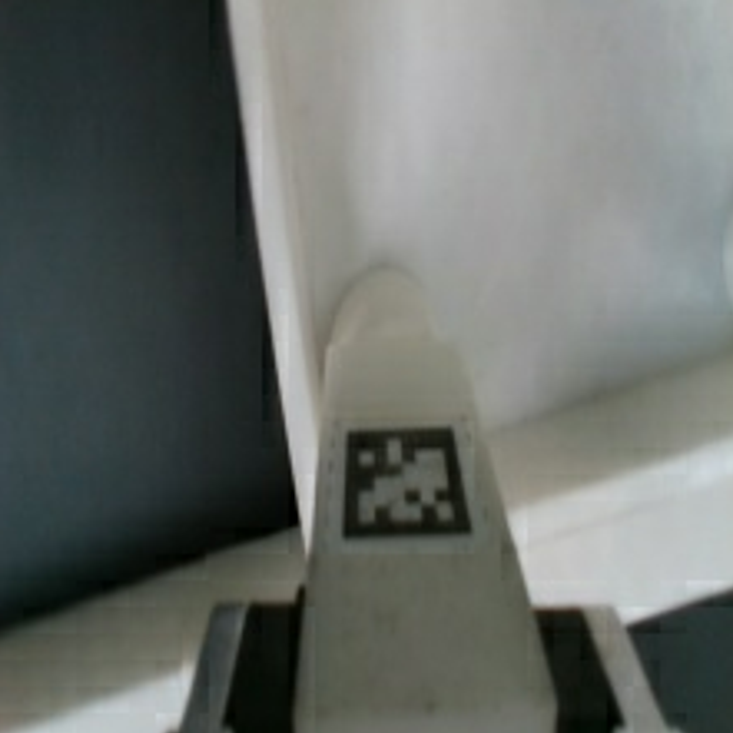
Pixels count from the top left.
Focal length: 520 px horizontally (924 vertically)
Query: For this image, determine the depth of the point at (509, 316).
Result: about 14.9 centimetres
Query: How far is the point at (293, 316) from where the picture was taken?
Result: about 11.9 centimetres
Query: Out of the point at (655, 684) and the point at (638, 356), which is closer in?
Result: the point at (638, 356)
Query: Which is nearest the camera out of the point at (366, 91) and the point at (240, 515)?
Result: the point at (366, 91)
Query: Is the point at (655, 300) less than 21 centimetres from the camera? (Y/N)
Result: Y
Query: What is the true 3D distance from the point at (293, 316) to the point at (366, 91)?
Result: about 4.1 centimetres
Query: Calculate the distance from the point at (655, 300) to the point at (509, 316).
Result: about 4.3 centimetres
